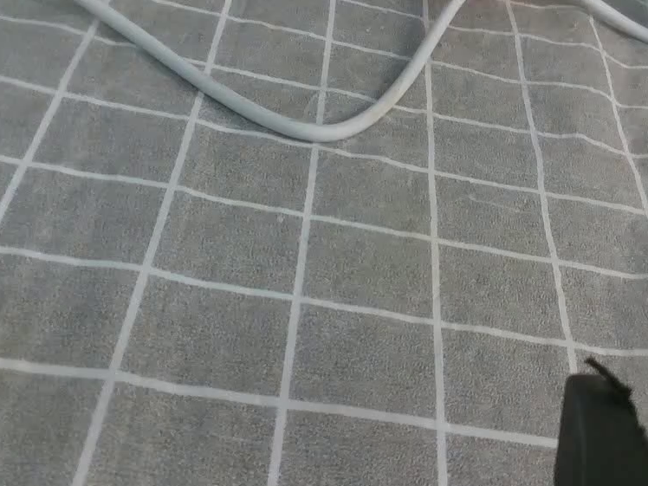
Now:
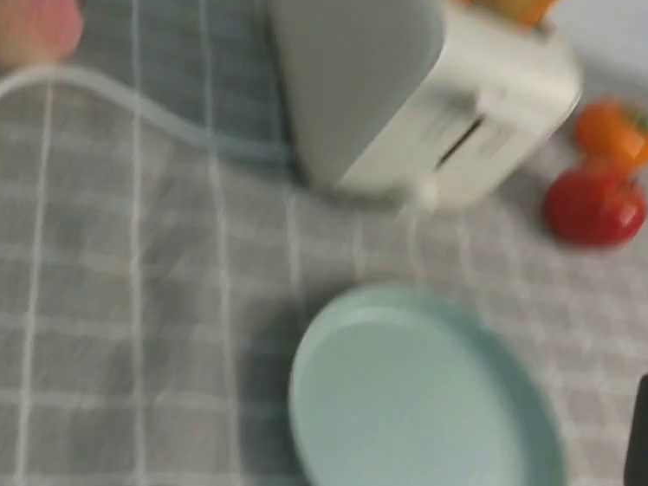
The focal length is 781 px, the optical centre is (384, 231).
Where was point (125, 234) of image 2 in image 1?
[607, 123]
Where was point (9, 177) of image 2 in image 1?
[489, 68]
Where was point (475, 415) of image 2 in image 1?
out of view
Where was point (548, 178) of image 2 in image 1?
out of view
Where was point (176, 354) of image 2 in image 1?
out of view
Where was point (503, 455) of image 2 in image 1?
out of view
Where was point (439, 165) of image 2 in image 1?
out of view
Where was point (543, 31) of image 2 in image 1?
out of view
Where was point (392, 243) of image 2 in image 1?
out of view
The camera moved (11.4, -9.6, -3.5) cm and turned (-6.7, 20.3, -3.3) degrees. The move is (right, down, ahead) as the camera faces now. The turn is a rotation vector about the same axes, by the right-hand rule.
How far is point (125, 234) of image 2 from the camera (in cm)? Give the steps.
In image 1: (607, 123)
Lens distortion: small
Corrected for the turn = (607, 123) rotated by (6.7, -20.3, 3.3) degrees = (334, 38)
Shift in x = 334 − 125 = 209 px
Pixels from centre = 334 − 384 = -50 px
Depth = (focal length × move right − pixels from centre × move ahead) / shift = (781 × 11.4 − (-50) × (-3.5)) / 209 = (8903.4 − 175) / 209 = 8728.4 / 209 = 41.8 cm
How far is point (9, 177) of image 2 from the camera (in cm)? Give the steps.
In image 1: (489, 68)
Lens distortion: small
Corrected for the turn = (489, 68) rotated by (6.7, -20.3, 3.3) degrees = (220, -36)
Shift in y = -36 − 177 = -213 px
Pixels from centre = -36 − 231 = -267 px
Depth = (focal length × move down − pixels from centre × move ahead) / shift = (781 × (-9.6) − (-267) × (-3.5)) / (-213) = (-7497.6 − 934.5) / (-213) = -8432.1 / (-213) = 39.6 cm
